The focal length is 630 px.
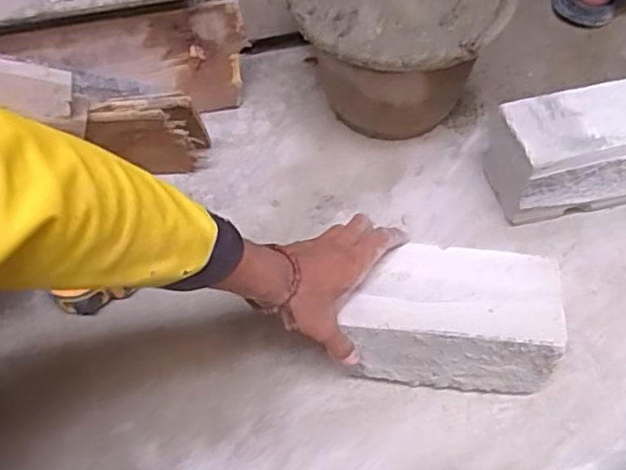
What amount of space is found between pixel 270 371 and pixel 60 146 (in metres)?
0.355

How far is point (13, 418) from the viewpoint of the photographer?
59.3cm

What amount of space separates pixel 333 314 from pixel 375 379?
11.9cm

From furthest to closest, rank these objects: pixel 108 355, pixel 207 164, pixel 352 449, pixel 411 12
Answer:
pixel 207 164
pixel 411 12
pixel 108 355
pixel 352 449

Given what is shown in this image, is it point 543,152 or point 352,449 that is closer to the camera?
point 352,449

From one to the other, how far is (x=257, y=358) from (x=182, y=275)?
23.4 centimetres

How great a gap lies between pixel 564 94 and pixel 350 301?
1.166ft

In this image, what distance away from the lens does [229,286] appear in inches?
18.02

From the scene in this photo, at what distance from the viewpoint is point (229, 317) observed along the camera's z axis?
25.86 inches

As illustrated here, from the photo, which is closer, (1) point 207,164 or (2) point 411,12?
(2) point 411,12

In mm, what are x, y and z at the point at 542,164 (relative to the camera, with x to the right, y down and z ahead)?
(232, -69, 644)

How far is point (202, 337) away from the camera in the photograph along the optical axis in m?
0.643

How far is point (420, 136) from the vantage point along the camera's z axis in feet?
2.622

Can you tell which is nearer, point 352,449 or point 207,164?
point 352,449

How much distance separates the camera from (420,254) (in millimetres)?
589

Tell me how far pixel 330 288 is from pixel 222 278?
0.348 ft

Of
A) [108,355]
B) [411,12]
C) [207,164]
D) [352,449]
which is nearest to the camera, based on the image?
[352,449]

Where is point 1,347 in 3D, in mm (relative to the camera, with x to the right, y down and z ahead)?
(-323, 118, 642)

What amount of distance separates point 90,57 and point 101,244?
1.612ft

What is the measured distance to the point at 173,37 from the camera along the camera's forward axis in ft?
2.533

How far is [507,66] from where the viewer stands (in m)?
0.862

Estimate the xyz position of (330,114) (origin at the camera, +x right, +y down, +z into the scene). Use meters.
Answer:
(0.023, -0.151, 0.821)

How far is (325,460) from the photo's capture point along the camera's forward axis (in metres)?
0.559
